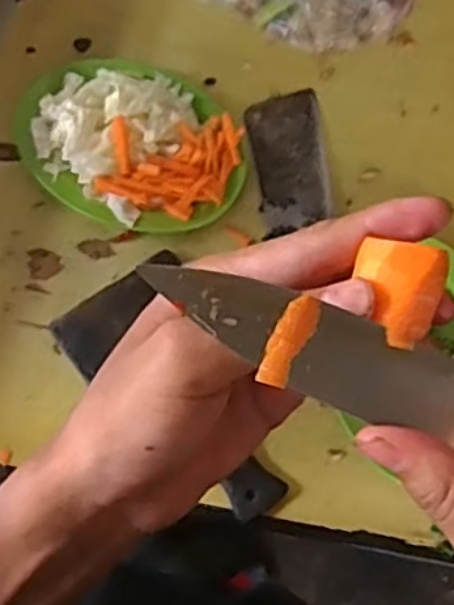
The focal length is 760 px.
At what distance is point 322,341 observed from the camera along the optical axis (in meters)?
0.21

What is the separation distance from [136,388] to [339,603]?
1.42 m

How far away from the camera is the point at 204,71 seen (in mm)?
869

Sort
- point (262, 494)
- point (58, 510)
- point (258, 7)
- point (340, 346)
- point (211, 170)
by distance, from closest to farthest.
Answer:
point (340, 346) < point (58, 510) < point (262, 494) < point (211, 170) < point (258, 7)

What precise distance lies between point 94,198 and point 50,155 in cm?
6.7

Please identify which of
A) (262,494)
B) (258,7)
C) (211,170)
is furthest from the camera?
(258,7)

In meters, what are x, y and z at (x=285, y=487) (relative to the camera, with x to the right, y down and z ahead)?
(0.056, 0.175, 0.706)

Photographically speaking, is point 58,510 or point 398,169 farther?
point 398,169

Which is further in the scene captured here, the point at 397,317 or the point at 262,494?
the point at 262,494

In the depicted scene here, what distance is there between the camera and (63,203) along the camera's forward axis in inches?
31.68

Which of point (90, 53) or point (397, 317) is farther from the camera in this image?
point (90, 53)

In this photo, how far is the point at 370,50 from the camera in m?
0.87

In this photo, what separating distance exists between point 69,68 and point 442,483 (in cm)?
73.5

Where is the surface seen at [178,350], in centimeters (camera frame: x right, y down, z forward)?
(-1.4, 1.4, 22.5)

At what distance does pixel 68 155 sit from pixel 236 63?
223 mm

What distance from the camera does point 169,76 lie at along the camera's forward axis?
84.9 cm

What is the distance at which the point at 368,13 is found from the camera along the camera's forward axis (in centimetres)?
86.8

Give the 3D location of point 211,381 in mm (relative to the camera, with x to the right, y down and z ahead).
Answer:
(-5, 24, 228)

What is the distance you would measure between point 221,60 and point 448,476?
0.74 metres

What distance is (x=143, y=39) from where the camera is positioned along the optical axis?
894 millimetres

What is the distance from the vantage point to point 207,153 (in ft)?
2.60

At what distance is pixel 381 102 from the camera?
0.85 m

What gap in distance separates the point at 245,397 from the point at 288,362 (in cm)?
6.1
